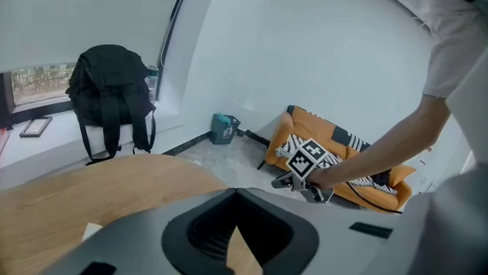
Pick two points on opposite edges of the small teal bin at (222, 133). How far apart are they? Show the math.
True size ~ 24.9 cm
Edge pixels: (211, 127), (235, 131)
Size in the image = sqrt((235 - 211)**2 + (131 - 127)**2) = 24 px
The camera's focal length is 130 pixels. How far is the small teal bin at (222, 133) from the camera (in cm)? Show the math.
Distance from the camera = focal length * true size / size in the image = 130 * 24.9 / 24 = 134.9 cm
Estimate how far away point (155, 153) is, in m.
0.757
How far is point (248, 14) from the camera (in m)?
0.907
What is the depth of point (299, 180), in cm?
29.0
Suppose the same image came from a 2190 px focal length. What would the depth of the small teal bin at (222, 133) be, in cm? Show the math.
Distance from the camera = focal length * true size / size in the image = 2190 * 24.9 / 24 = 2272.1 cm
